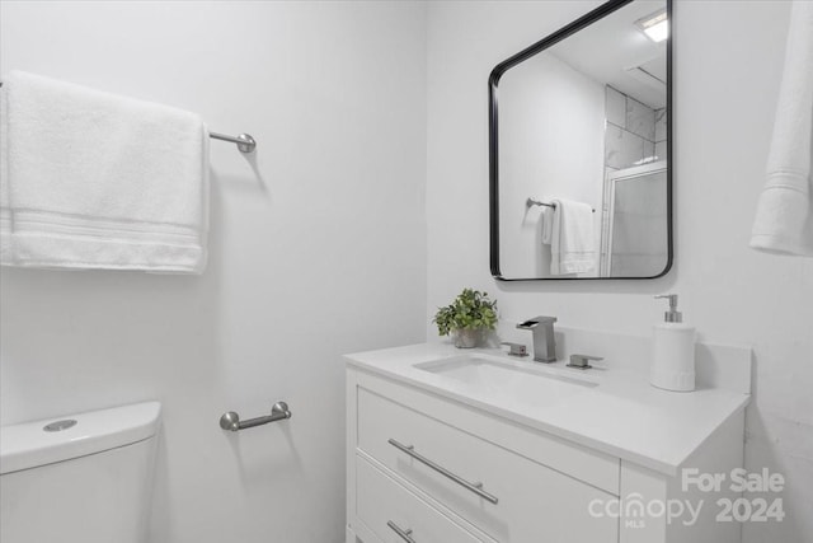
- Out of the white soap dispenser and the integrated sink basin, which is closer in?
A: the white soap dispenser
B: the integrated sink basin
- A
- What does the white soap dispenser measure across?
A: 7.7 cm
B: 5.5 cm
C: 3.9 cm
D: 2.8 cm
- A
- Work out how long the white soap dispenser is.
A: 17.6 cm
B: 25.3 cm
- A
